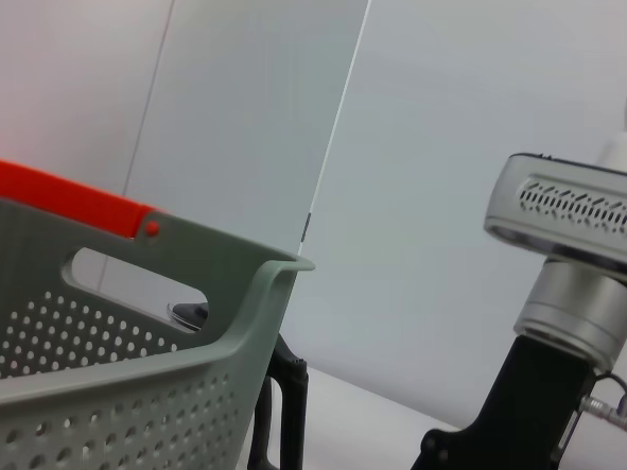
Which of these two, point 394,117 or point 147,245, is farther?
point 394,117

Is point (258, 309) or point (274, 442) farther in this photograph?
point (274, 442)

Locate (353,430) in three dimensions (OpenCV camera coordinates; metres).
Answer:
(0.043, 0.209, 0.696)

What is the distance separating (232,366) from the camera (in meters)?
0.28

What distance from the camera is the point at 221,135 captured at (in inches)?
31.59

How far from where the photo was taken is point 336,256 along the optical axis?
901 mm

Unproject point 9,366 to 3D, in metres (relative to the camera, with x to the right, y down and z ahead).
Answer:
(-0.197, 0.085, 0.420)

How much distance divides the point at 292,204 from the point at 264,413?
455 mm

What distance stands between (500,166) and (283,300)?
1.917 ft

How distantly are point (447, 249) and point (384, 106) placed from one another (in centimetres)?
21.4

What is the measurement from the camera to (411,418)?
0.80 m

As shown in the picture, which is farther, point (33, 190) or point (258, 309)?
point (33, 190)

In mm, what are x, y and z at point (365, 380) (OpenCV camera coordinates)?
(70, 197, 878)

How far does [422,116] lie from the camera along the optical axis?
865mm

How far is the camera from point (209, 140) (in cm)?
79.5

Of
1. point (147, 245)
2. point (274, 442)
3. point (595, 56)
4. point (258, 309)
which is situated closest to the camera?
point (258, 309)

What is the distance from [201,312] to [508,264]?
459mm

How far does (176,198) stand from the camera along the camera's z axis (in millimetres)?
794

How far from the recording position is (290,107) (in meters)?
0.86

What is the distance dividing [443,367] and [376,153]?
0.30 meters

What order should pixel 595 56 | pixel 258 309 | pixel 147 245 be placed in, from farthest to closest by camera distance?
pixel 595 56, pixel 147 245, pixel 258 309

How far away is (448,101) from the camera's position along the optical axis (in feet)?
2.80

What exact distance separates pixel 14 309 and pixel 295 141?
519 millimetres
